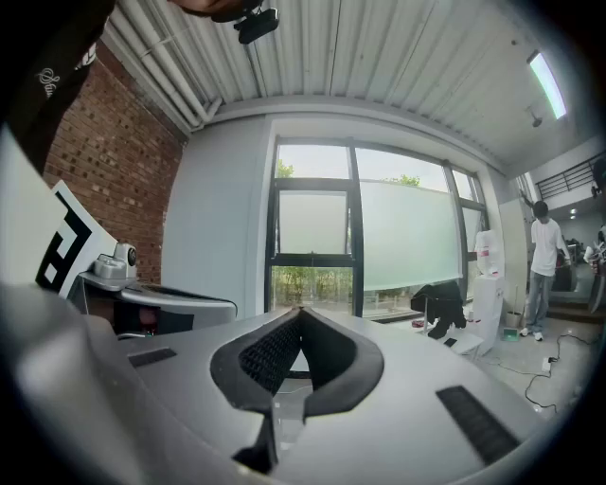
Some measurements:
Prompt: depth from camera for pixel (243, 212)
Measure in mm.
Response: 1113 mm

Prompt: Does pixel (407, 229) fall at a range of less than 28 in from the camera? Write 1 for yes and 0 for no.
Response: 0

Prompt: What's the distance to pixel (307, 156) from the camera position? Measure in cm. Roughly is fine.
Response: 153 cm

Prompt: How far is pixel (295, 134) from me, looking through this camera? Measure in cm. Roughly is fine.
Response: 149 cm

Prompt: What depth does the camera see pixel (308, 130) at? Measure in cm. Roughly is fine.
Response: 141 cm

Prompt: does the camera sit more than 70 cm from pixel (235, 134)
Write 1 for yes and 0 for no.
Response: 1

